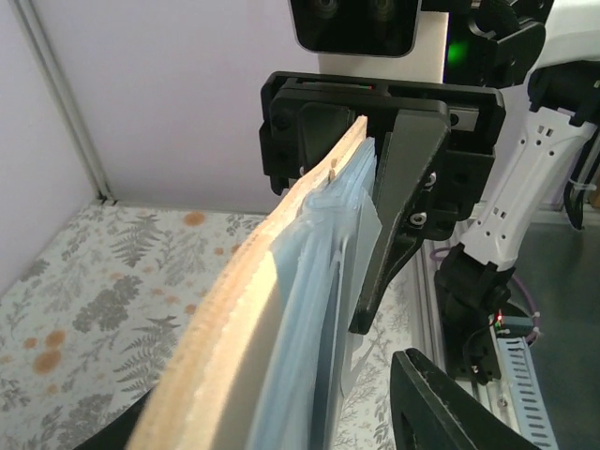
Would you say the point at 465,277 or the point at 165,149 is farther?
the point at 165,149

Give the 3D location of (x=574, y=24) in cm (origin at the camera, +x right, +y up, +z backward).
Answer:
(21.6, 15.8, -31.5)

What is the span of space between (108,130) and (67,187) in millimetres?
148

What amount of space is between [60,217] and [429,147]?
888 mm

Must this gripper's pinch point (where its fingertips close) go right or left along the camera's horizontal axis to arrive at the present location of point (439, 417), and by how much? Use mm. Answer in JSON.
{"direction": "right", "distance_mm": 19}

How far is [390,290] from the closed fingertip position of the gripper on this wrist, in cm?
61.3

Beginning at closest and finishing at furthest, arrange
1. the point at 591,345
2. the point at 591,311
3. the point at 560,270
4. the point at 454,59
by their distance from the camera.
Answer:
the point at 454,59 → the point at 591,345 → the point at 591,311 → the point at 560,270

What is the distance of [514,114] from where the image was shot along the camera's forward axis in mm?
697

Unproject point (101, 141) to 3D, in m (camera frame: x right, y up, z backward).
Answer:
(-0.431, 0.182, -0.877)

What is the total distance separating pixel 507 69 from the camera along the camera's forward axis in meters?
0.248

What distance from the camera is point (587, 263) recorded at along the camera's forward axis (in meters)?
0.703

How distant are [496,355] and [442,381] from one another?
0.582 meters

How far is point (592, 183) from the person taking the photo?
0.768 meters

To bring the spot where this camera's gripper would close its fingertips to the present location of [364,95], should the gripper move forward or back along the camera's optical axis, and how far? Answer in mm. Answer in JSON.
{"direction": "forward", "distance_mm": 68}

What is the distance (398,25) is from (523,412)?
1.802 feet

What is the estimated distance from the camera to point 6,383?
1.910ft

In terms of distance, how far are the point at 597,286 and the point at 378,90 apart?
69.5 centimetres

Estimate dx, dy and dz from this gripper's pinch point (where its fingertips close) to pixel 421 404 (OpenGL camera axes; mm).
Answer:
(19, 3, 24)

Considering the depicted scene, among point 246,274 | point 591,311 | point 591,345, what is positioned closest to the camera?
point 246,274

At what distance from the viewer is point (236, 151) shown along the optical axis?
0.847m

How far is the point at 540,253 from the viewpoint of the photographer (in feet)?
2.389

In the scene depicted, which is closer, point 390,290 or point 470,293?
point 470,293

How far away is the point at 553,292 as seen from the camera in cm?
65.9

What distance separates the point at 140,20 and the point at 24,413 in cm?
64.1

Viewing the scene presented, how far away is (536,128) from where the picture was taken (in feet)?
1.482

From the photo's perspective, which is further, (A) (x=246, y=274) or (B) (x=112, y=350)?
(B) (x=112, y=350)

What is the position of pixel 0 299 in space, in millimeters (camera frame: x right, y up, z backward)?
(-524, -130, -703)
